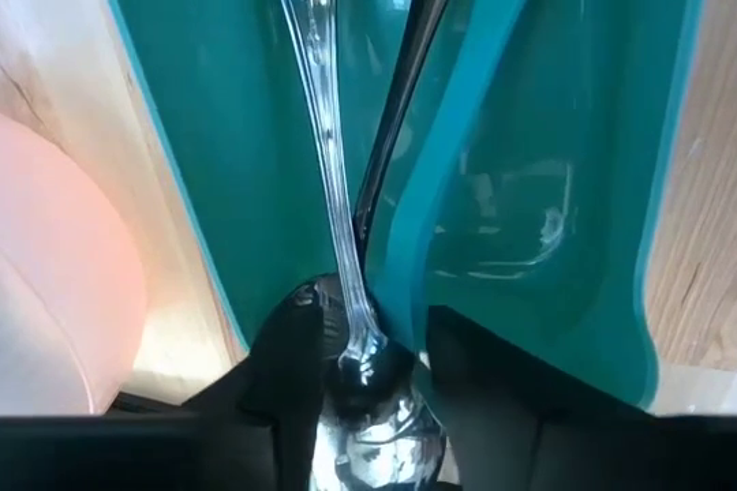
How do I reposition the tool tip sideways and up or down so it's aimed at the teal bin at column 229, row 162? Answer in a sentence.
The move is 1.5 inches to the left and 1.5 inches up.
How far ahead of the fingertips, along the approach axis, is the teal bin at column 229, row 162? Tell me briefly.
0.5 inches from the fingertips.
